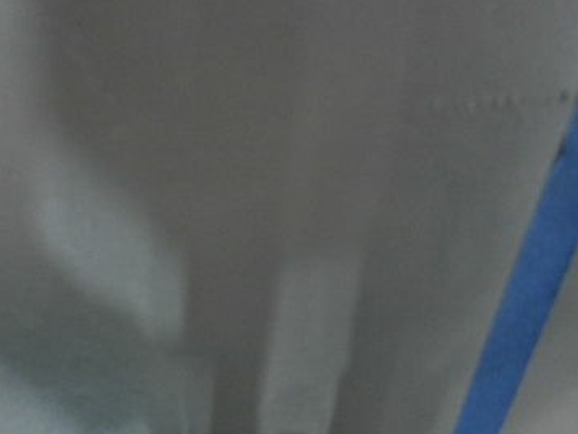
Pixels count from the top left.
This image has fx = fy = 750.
camera range to the surface at <297, 17>: 129 mm.
distance the surface at <261, 357> to the surface at <418, 384>: 37 mm.
spatial distance the surface at <297, 17> to the surface at <345, 256>: 48 mm.
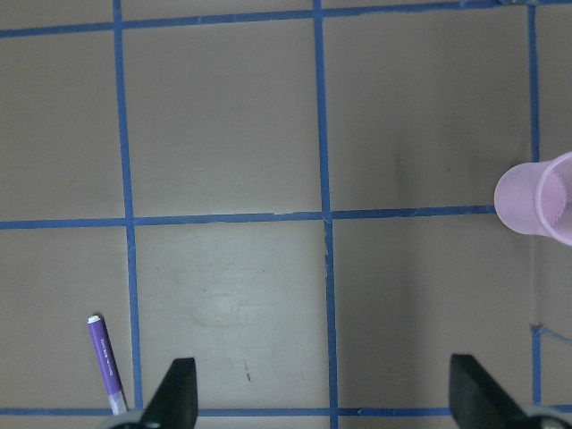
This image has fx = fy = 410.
camera range to the surface at <21, 108>: 510 mm.
distance the surface at <265, 231> to the surface at <21, 108>: 338 mm.
spatial distance the surface at <180, 172> to the surface at <245, 184>: 80 mm.
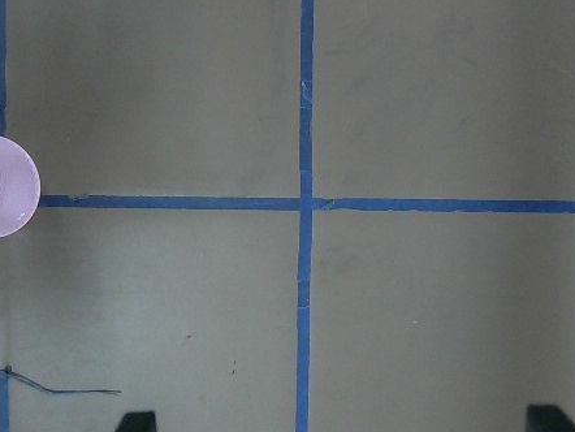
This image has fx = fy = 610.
camera range to the surface at <236, 406>: 502 mm.
distance the surface at <57, 423> to the surface at <308, 30>: 381 mm.
spatial distance the surface at <496, 368> to the surface at <184, 341>: 257 mm.
